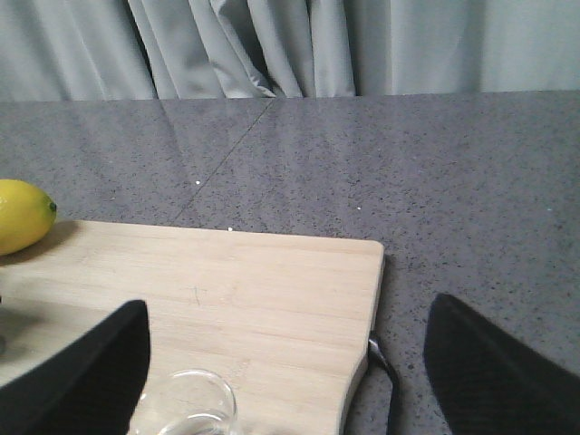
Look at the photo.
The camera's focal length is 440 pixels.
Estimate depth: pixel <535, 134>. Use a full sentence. Pixel <535, 134> sits 18.1 in from the camera.
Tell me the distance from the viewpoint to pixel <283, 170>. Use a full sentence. From the viewpoint of this photo, pixel <283, 170> is 18.8 in away.
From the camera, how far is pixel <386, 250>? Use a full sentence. The z-distance from the camera to pixel <386, 250> is 13.8 in.
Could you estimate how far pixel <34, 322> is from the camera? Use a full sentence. The camera is separated from pixel <34, 322> by 12.7 in.
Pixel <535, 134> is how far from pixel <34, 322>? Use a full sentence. The actual distance between pixel <34, 322> and pixel <535, 134> is close to 18.9 in.
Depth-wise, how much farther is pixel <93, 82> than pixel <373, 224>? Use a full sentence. Along the optical axis, pixel <93, 82> is offset behind pixel <373, 224> by 14.7 in.
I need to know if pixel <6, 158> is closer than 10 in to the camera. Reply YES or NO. NO
